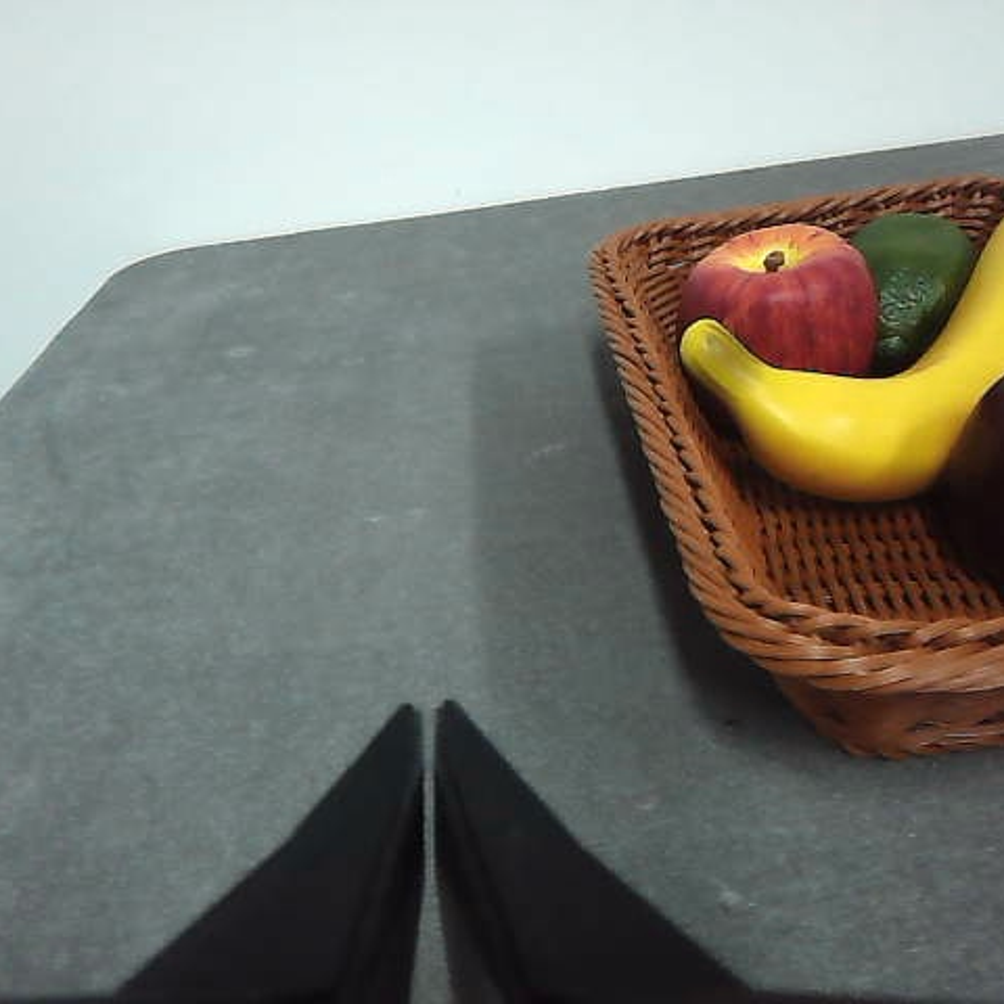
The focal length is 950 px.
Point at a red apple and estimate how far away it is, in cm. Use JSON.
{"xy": [787, 287], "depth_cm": 32.2}
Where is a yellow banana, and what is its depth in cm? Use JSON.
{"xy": [839, 438], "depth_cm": 28.8}
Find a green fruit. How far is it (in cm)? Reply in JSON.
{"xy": [919, 252], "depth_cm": 36.0}
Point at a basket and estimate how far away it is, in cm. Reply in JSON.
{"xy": [885, 639], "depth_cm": 19.8}
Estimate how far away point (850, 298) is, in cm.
32.4
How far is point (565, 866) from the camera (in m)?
0.082
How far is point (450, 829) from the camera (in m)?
0.101
